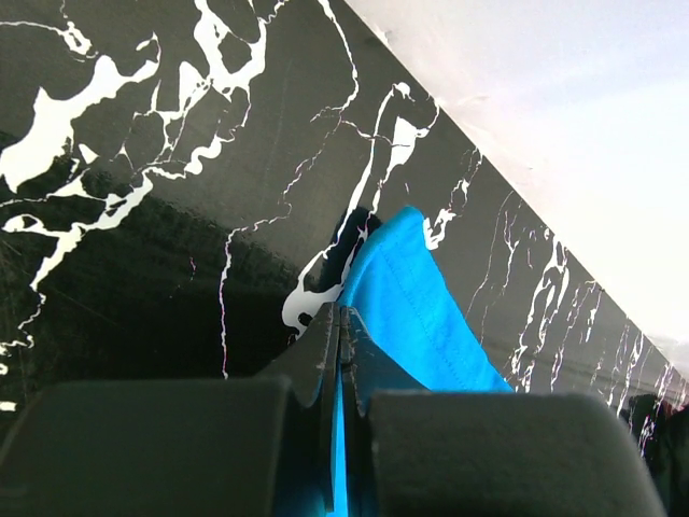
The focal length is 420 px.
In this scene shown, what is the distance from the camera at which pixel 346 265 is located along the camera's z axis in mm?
157

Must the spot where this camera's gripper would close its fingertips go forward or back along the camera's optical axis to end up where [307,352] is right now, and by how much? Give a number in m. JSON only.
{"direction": "back", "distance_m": 0.051}

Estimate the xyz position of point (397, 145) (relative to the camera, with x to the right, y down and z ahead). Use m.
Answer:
(0.020, -0.046, 0.166)

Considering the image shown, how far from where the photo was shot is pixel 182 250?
0.12m

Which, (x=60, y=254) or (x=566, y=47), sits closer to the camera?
(x=60, y=254)

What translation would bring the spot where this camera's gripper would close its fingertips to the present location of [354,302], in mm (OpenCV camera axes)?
(5, -5, 6)

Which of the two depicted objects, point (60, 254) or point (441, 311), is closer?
point (60, 254)

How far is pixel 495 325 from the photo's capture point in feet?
0.76

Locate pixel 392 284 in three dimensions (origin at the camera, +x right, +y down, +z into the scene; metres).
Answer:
(0.018, 0.009, 0.166)

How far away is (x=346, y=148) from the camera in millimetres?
150

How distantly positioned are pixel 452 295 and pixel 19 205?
16.7 centimetres

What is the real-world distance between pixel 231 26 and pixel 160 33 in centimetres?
2.1

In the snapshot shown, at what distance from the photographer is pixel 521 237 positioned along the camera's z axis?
235mm

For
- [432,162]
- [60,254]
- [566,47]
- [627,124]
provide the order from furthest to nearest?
[432,162] > [627,124] > [566,47] > [60,254]

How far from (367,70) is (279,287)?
84 mm

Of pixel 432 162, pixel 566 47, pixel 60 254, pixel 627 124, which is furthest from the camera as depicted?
pixel 432 162

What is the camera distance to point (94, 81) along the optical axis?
0.327 feet

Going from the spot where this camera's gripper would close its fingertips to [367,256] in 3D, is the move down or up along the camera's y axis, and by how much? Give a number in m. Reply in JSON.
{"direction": "up", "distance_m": 0.021}

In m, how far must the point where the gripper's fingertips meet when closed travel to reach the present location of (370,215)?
0.04

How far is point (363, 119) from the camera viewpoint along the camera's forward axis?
15.3 centimetres

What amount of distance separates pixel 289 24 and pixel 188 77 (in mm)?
38

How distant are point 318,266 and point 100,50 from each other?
8.7 centimetres

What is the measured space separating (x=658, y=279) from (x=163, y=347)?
0.978 ft

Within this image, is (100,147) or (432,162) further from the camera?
(432,162)

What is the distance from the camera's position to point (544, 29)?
124 millimetres

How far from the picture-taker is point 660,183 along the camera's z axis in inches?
6.86

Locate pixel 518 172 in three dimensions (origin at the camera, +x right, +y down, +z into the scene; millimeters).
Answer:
(86, -45, 209)
